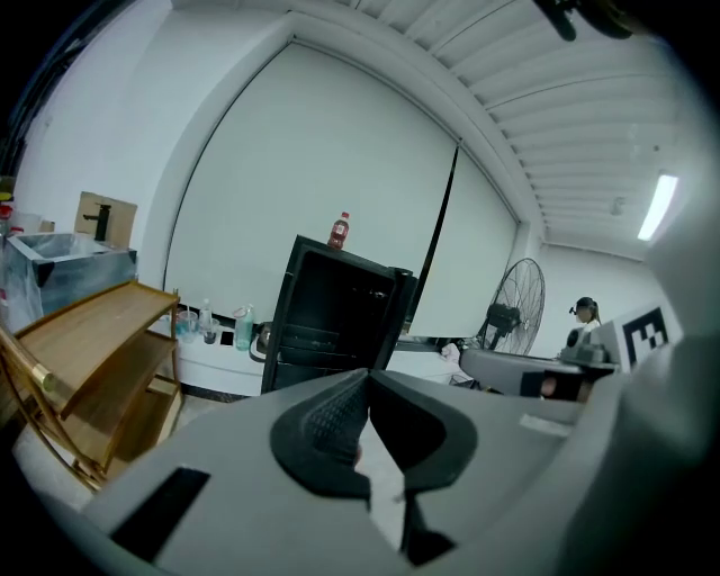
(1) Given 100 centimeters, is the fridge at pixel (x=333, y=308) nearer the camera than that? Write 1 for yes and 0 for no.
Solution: 1
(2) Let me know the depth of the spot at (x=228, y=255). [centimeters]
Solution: 81.0 centimeters
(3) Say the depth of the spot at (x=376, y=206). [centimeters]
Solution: 110.3 centimeters
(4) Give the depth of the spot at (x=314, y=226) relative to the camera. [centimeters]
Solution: 97.5 centimeters
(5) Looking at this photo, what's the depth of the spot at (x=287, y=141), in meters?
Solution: 0.783 meters
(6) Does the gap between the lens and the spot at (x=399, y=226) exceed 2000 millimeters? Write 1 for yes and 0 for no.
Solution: 0
